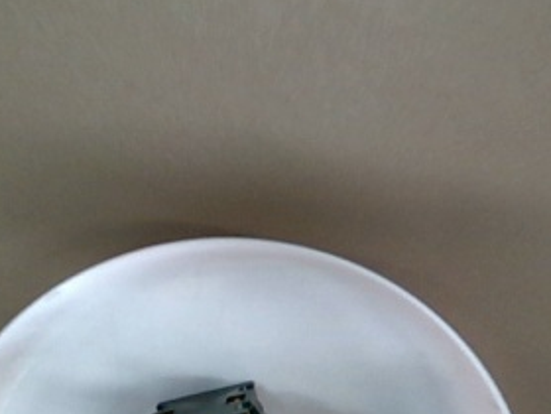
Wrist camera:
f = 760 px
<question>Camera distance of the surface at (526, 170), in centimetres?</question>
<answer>about 23.4 centimetres</answer>
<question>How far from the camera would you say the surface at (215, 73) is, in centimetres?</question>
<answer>about 23.1 centimetres</answer>
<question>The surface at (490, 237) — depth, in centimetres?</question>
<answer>about 23.7 centimetres</answer>
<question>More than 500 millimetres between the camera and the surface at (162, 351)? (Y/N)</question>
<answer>N</answer>
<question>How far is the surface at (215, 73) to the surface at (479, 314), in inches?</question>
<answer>about 4.4 inches</answer>
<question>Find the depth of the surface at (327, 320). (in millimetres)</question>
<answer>about 236 millimetres</answer>
